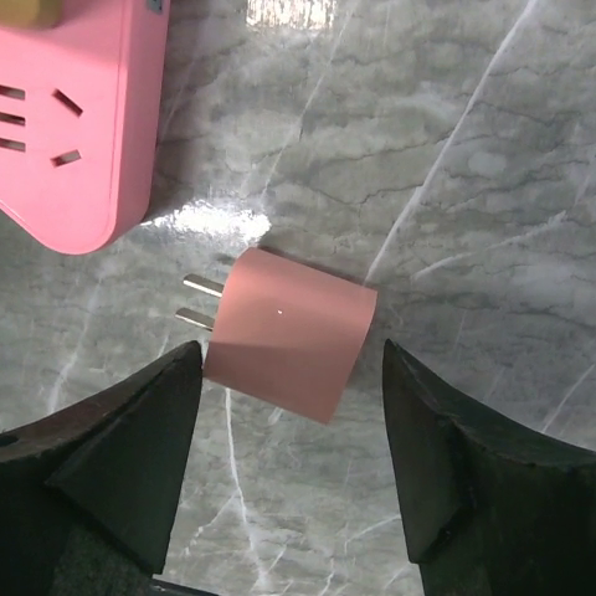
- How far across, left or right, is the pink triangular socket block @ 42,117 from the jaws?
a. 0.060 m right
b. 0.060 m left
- b.
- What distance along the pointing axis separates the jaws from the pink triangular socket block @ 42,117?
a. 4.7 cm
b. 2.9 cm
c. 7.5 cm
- b.
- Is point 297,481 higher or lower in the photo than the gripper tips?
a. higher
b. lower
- b.
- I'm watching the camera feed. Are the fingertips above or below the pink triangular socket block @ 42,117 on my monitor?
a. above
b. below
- b.
